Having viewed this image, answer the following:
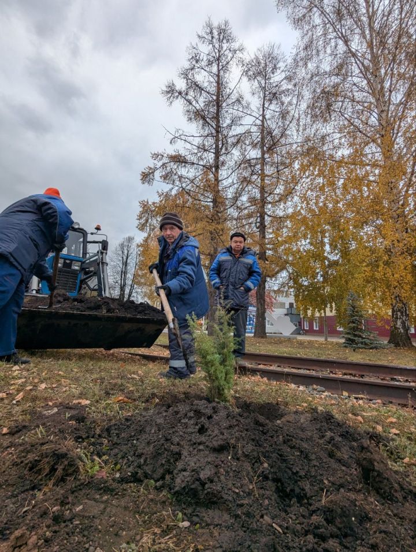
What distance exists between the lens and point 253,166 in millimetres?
12422

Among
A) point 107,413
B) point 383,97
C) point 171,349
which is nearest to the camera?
point 107,413

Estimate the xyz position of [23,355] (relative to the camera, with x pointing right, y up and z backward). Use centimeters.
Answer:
(-273, -119, -499)

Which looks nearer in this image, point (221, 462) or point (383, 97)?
point (221, 462)

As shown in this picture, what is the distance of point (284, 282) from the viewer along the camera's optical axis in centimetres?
1467

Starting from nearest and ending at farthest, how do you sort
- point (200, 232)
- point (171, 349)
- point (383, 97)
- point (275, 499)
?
point (275, 499) < point (171, 349) < point (200, 232) < point (383, 97)

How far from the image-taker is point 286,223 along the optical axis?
43.8ft

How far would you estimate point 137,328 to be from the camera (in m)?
5.13

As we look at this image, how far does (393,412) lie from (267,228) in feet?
37.4

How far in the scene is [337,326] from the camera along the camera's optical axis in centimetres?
1444

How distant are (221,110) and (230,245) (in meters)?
8.88

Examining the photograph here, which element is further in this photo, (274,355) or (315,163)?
(315,163)

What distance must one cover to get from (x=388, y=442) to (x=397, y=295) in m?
11.1

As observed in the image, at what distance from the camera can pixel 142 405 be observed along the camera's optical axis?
8.55 feet

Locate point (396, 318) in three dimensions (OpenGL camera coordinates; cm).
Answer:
(703, -159, -1256)

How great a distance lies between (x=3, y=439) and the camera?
6.23 ft

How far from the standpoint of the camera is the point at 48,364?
4316 mm

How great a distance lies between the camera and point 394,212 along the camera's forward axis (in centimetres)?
1093

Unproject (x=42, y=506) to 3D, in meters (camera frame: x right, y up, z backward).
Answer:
(-0.66, -0.92, -1.35)

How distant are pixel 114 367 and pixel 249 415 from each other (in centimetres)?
269

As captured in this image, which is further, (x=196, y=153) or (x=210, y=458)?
(x=196, y=153)

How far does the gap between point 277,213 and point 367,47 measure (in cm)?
742

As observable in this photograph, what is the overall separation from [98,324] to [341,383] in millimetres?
3448
